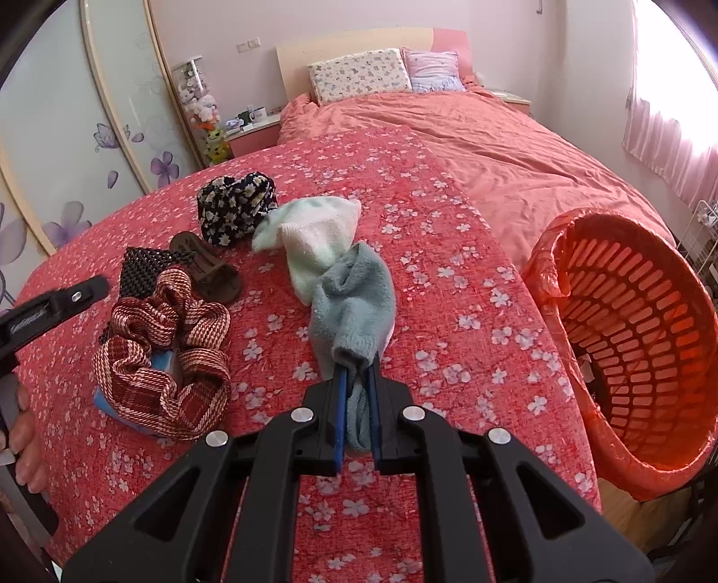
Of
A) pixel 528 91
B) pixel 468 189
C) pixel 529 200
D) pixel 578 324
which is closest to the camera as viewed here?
pixel 578 324

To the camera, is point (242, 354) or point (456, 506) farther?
point (242, 354)

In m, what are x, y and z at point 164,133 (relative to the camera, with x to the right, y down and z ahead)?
(-1.341, -1.102, 1.321)

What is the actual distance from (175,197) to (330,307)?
1.114ft

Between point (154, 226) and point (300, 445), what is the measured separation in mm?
338

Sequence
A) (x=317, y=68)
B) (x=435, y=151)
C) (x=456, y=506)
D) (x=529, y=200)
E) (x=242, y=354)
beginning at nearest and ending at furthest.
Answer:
(x=456, y=506), (x=242, y=354), (x=529, y=200), (x=435, y=151), (x=317, y=68)

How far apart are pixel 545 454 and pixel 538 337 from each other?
64mm

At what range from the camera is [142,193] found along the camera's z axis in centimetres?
117.6

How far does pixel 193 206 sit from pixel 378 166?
221mm

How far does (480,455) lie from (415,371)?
0.066 metres

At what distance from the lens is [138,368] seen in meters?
0.097

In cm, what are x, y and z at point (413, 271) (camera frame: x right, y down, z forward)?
(3.4, -1.3, 16.7)

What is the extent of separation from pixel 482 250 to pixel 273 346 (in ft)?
0.476

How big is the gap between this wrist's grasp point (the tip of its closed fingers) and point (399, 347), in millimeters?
23

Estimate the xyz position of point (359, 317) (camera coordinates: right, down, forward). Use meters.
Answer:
(0.001, 0.011, 0.121)

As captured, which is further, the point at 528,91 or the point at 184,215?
the point at 528,91

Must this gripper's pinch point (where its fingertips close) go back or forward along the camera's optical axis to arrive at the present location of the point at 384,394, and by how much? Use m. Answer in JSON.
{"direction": "back", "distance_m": 0.044}

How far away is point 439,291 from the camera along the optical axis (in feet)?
0.511

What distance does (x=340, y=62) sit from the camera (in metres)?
1.375

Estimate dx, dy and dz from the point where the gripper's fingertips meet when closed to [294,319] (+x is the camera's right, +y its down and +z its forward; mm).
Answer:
(-38, -21, 26)

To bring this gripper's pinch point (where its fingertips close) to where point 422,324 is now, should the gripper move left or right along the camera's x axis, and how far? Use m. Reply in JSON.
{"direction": "right", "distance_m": 0.032}

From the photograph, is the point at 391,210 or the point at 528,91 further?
the point at 528,91

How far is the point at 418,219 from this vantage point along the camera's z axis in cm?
20.0

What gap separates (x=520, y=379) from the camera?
0.378 feet

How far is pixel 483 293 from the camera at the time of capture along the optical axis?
0.151 meters

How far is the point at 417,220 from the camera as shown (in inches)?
7.81

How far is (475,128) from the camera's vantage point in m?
1.000
